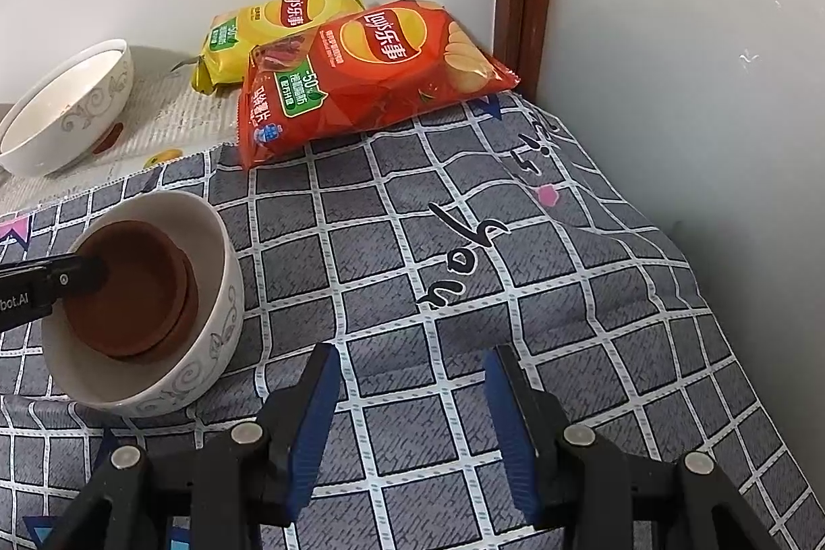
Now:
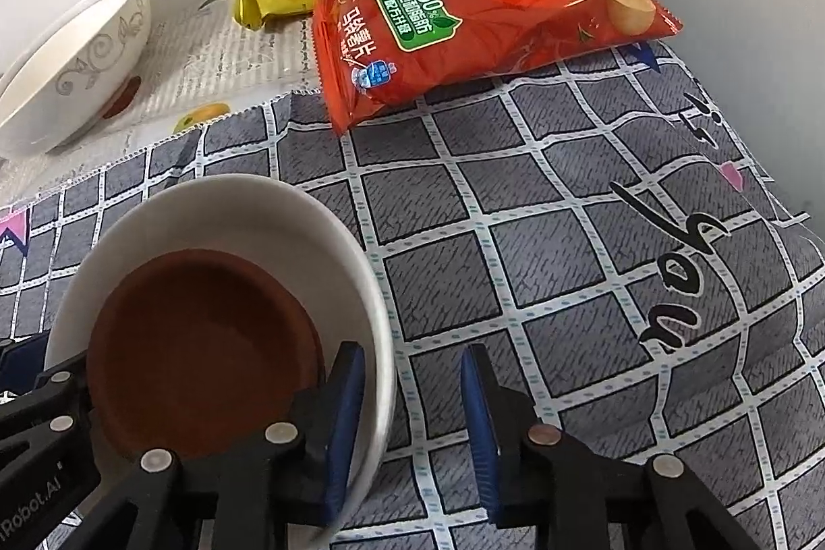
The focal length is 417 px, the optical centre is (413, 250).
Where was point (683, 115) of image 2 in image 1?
[514, 152]
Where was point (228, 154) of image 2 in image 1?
[178, 185]
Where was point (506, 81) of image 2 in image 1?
[369, 135]
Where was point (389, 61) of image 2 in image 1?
[278, 124]
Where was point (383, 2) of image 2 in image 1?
[279, 82]
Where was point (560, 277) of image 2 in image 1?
[372, 263]
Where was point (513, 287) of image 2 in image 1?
[338, 270]
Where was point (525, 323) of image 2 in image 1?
[343, 293]
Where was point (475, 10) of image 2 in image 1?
[340, 86]
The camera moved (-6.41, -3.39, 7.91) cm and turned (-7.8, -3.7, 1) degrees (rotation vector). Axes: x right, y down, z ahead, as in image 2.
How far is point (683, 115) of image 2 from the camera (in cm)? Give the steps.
Match in image 1: (514, 152)
Lens distortion: too large to triangulate
Depth ≈ 19.1 cm
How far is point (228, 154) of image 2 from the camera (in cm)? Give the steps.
Match in image 1: (178, 185)
Lens distortion: too large to triangulate
Depth ≈ 19.7 cm
